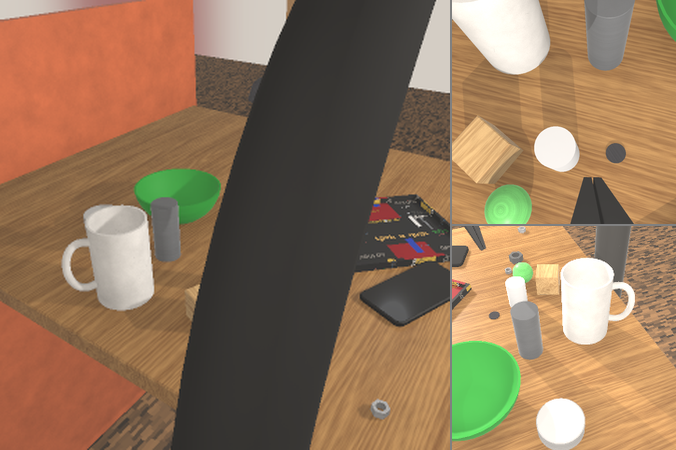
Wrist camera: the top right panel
Question: Farther one, the mug near (503, 30) or the coin near (615, 153)?
Answer: The farther one is the coin.

Question: Farther one, the ball near (508, 206) or the spot at pixel (602, 59)?
Answer: The farther one is the spot at pixel (602, 59).

Question: Farther one, the cylinder near (557, 149) or the spot at pixel (663, 114)?
Answer: The farther one is the spot at pixel (663, 114).

Question: Farther one, the spot at pixel (623, 98) or the block near (483, 151)?
Answer: The farther one is the spot at pixel (623, 98).

Question: Farther one, the spot at pixel (460, 185) or the spot at pixel (527, 219)?
Answer: The farther one is the spot at pixel (460, 185).

Question: Farther one, the spot at pixel (647, 60) or the spot at pixel (495, 11)?
Answer: The farther one is the spot at pixel (647, 60).

Question: Using depth, how far is the cylinder near (557, 149) from the coin near (615, 153)?
Answer: 6.8cm

Question: How far is the mug near (503, 30) to the ball near (508, 206)?
Answer: I get 14.1cm.

